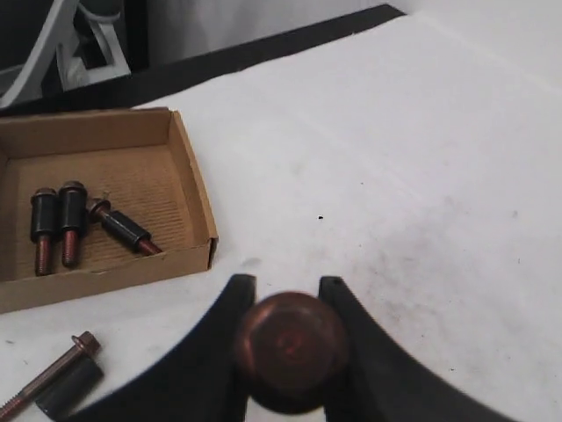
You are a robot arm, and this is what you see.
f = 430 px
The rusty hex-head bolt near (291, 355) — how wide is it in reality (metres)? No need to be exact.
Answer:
approximately 0.02m
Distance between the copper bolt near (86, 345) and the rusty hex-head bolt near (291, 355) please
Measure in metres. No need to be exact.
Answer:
approximately 0.23m
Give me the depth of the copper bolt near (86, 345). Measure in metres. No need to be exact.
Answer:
approximately 0.26m
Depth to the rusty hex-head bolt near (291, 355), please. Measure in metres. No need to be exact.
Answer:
approximately 0.08m
